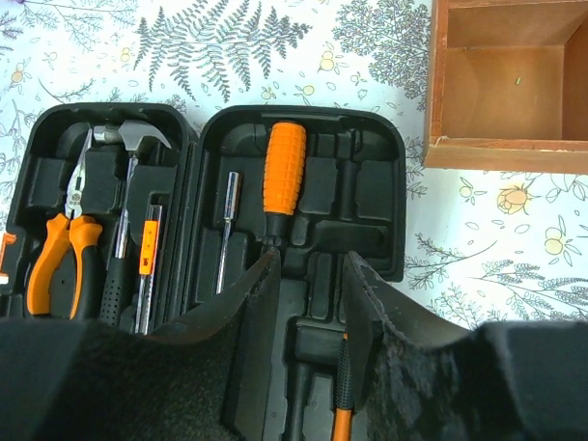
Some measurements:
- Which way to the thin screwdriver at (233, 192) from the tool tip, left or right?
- left
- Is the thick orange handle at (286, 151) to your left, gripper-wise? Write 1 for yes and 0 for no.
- 1
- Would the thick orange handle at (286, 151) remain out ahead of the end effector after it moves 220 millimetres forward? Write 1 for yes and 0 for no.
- 0
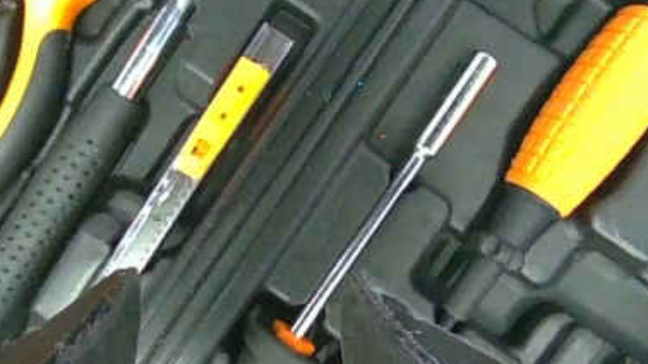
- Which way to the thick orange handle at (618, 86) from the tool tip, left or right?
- right
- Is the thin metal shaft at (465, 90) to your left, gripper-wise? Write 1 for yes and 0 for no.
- 0
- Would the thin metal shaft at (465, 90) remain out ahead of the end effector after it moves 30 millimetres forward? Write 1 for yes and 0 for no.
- 1
